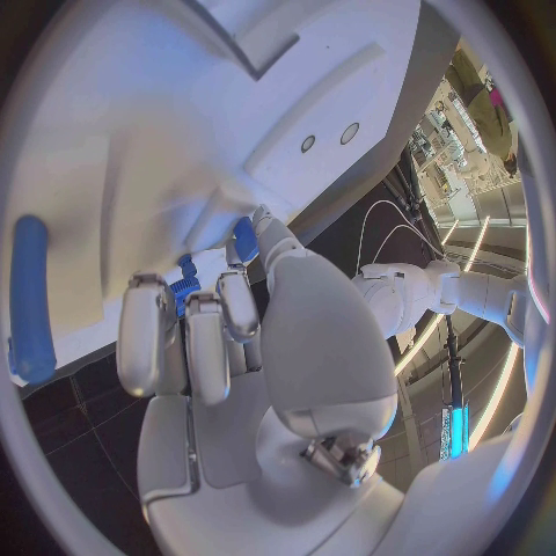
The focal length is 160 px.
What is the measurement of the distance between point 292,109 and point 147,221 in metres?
0.096

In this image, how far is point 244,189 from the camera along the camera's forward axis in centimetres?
10.6

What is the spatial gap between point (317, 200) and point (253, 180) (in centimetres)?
16.8

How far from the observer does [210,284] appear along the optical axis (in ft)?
0.795

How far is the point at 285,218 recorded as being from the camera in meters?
0.196

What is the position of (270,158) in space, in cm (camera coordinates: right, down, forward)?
(-0.1, -6.0, 8.7)

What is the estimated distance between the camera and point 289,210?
186mm

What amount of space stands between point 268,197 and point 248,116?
0.240 feet

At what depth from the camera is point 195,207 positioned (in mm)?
90

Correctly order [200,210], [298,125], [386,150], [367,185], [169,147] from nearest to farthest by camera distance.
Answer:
1. [169,147]
2. [298,125]
3. [200,210]
4. [386,150]
5. [367,185]

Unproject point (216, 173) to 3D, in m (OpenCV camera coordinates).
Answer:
(-0.033, -0.049, 0.080)

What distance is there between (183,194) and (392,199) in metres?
0.749

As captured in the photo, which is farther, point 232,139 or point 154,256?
point 154,256

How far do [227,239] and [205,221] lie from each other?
0.039 meters

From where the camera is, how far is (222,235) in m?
0.132

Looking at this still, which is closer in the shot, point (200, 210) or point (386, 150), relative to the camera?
point (200, 210)

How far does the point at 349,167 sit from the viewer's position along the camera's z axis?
18.4 centimetres

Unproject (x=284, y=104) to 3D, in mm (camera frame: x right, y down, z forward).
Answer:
(6, -75, 64)

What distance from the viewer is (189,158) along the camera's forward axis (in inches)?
2.37

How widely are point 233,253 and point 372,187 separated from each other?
59.7 centimetres

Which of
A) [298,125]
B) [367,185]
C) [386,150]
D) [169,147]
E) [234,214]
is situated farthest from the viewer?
[367,185]

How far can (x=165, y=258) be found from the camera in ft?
0.354
